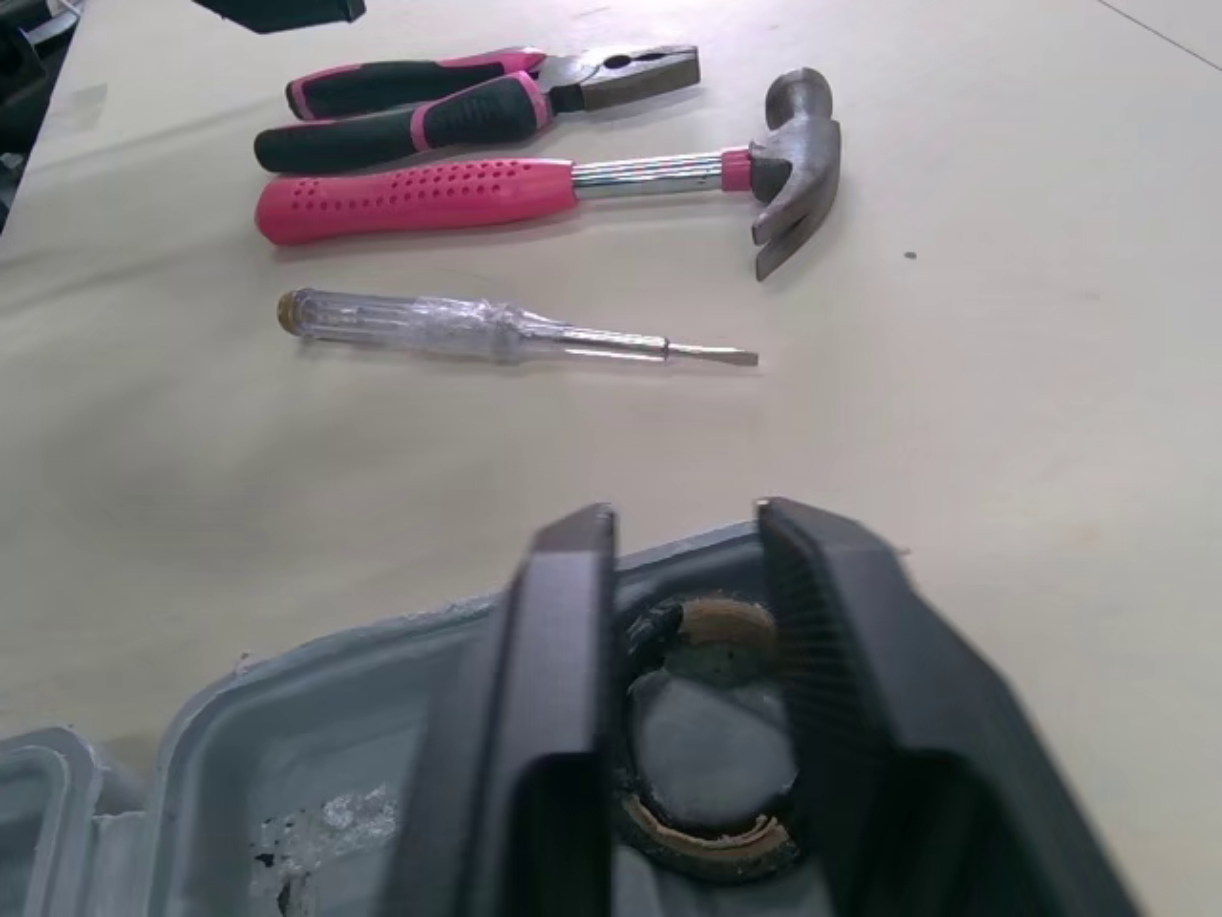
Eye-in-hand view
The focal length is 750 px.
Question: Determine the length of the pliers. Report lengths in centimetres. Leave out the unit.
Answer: 15.8

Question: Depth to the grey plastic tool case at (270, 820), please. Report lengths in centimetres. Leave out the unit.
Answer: 13.5

